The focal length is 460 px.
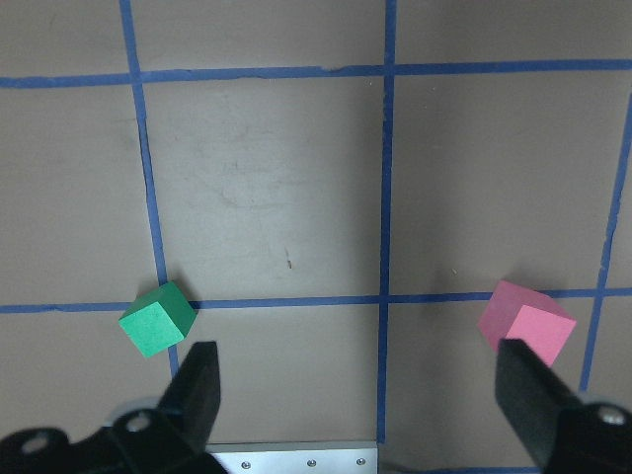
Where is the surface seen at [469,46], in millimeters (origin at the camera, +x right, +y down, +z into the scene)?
(135, -176, 429)

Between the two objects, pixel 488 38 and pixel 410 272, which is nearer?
pixel 488 38

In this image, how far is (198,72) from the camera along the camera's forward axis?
432 millimetres

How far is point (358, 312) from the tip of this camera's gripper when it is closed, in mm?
359

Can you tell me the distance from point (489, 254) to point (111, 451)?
460mm

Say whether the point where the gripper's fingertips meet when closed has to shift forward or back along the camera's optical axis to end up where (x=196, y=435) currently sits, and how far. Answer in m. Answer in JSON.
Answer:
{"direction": "back", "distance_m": 0.041}

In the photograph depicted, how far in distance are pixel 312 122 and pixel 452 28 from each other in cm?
15.5

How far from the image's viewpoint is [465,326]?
521 mm

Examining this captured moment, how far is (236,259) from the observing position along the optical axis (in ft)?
1.613

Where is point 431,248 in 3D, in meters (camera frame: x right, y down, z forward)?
(0.114, 0.014, 0.491)

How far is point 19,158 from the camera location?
454 millimetres

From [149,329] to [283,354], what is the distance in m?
0.152

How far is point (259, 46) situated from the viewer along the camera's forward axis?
16.78 inches

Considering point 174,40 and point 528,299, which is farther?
point 528,299

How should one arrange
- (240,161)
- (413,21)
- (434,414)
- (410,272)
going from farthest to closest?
(434,414)
(410,272)
(240,161)
(413,21)

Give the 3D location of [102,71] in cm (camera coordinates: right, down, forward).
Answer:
(-20.7, -15.3, 43.1)

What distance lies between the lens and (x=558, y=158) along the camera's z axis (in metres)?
0.463

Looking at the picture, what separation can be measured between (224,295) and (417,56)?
313 mm

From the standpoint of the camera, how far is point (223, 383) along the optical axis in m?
0.540

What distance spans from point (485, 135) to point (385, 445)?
15.25 inches

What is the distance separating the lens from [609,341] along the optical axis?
530 millimetres

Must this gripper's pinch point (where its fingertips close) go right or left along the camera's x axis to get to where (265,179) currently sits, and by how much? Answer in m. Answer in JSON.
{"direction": "left", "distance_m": 0.071}

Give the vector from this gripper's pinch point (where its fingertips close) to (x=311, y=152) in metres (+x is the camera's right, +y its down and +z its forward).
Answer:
(-0.024, -0.121, 0.298)

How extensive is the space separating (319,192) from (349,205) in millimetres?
34

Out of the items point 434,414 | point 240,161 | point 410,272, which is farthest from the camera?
point 434,414

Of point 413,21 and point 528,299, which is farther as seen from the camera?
point 528,299

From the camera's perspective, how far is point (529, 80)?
1.439 feet
